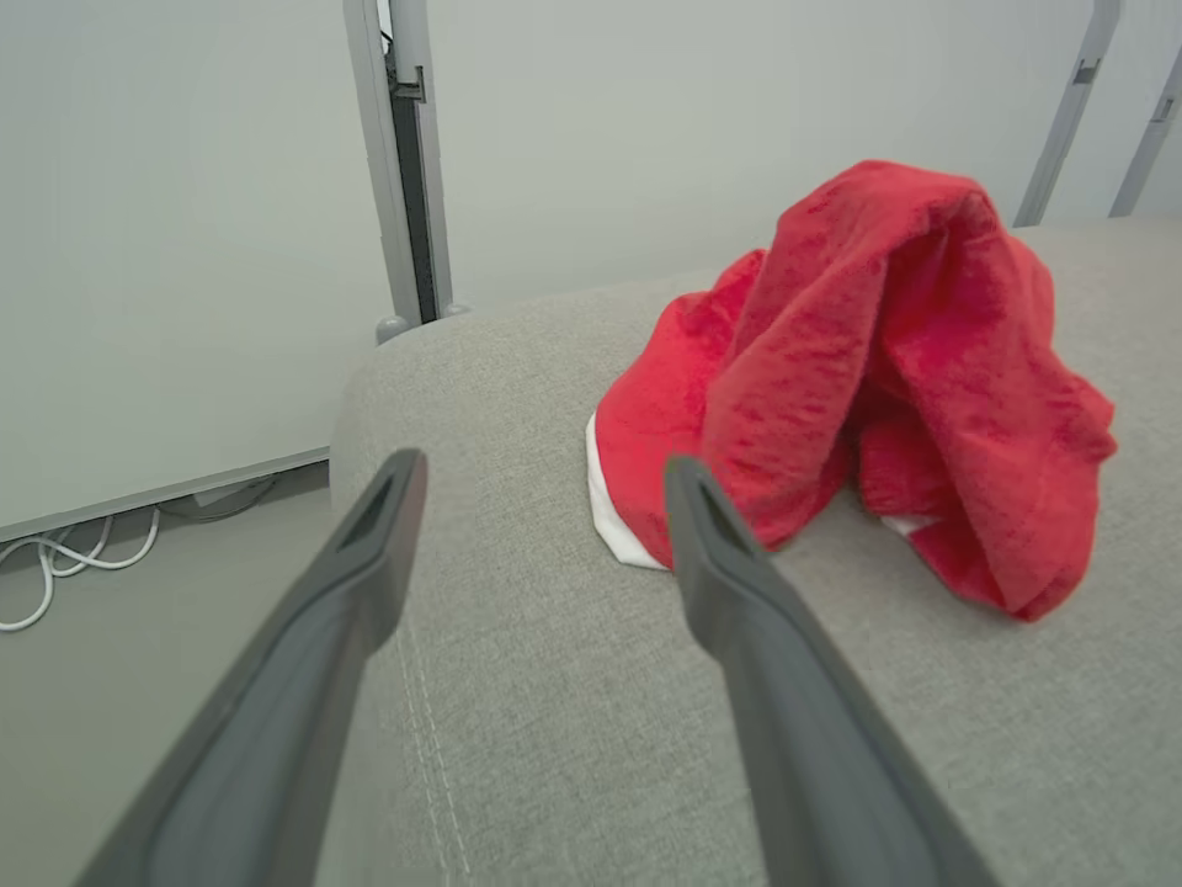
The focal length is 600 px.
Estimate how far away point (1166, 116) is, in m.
0.873
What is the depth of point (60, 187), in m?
0.531
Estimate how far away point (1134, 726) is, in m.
0.178
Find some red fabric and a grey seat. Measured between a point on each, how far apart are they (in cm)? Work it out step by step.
Red fabric: pixel (857, 349), depth ≈ 18.5 cm
Grey seat: pixel (1121, 728), depth ≈ 17.8 cm
Difference in the image plane ≈ 14.6 cm
Depth difference = 18.5 - 17.8 = 0.7 cm
Total distance = sqrt(difference in the image plane^2 + depth difference^2) = sqrt(14.6^2 + 0.7^2) = 14.6 cm
